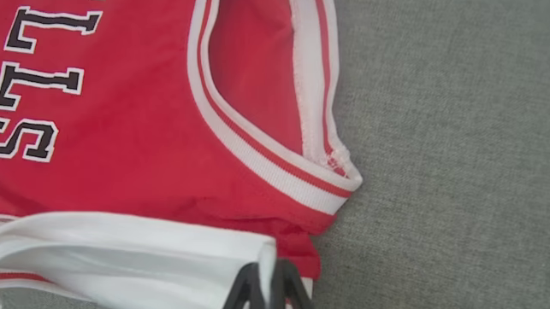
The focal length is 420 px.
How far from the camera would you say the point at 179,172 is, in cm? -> 17.9 centimetres.
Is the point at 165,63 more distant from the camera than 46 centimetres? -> Nope.
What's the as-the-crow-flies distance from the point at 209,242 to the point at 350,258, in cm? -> 6.6 centimetres.
